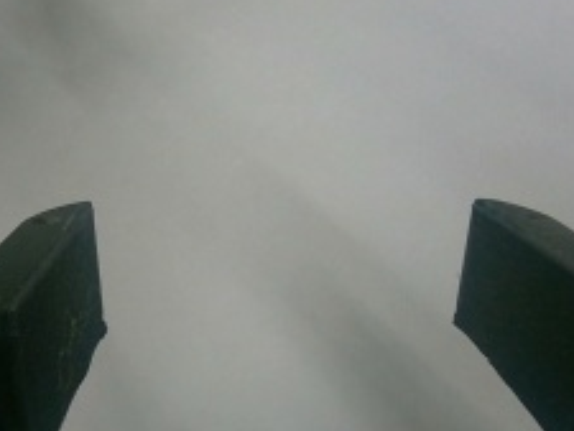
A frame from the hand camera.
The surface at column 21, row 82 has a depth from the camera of 22 centimetres.
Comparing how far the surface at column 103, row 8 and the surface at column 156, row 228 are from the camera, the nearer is the surface at column 156, row 228.
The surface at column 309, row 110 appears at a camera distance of 19 centimetres.
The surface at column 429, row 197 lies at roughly 17 centimetres from the camera.
